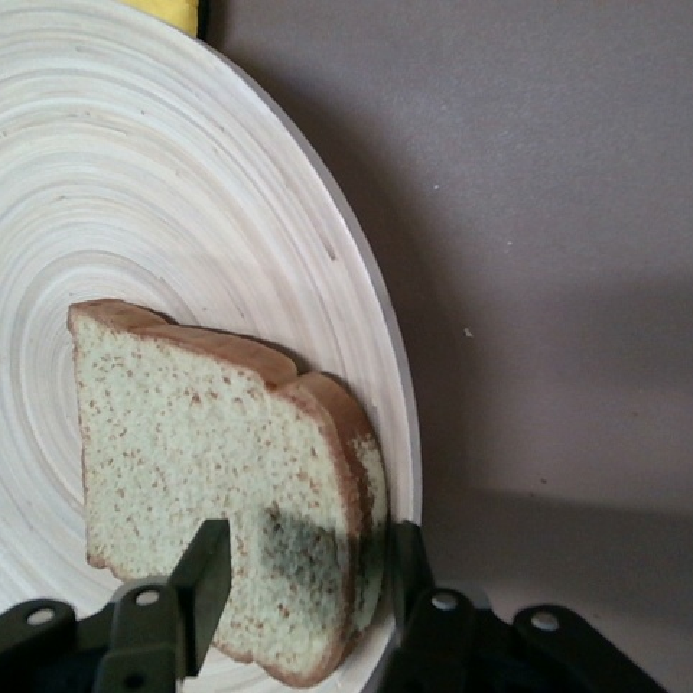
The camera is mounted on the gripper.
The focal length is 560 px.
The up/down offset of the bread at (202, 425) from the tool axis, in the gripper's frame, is 3.3cm up.
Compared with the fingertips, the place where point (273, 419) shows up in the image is higher.
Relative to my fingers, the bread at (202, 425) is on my left.
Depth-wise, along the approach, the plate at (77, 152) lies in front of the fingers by 6.9cm.
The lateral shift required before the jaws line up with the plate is 9.5cm left.
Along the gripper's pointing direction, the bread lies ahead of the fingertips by 2.2cm.
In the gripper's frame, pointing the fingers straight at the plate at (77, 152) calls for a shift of 9.5cm left and 12.9cm up.
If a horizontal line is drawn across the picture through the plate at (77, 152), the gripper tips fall below it.
